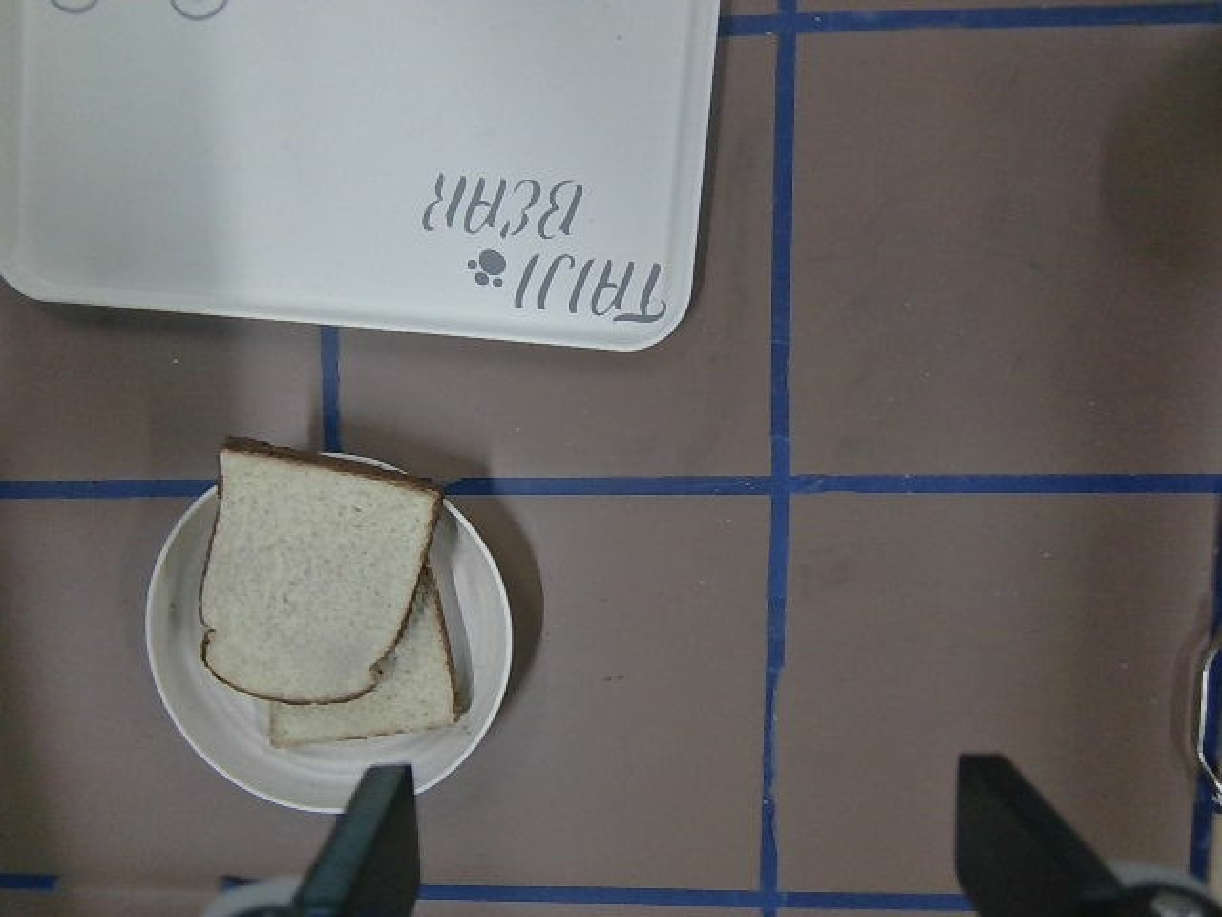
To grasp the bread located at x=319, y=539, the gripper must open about 101 mm.
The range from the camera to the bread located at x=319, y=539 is 441 mm.
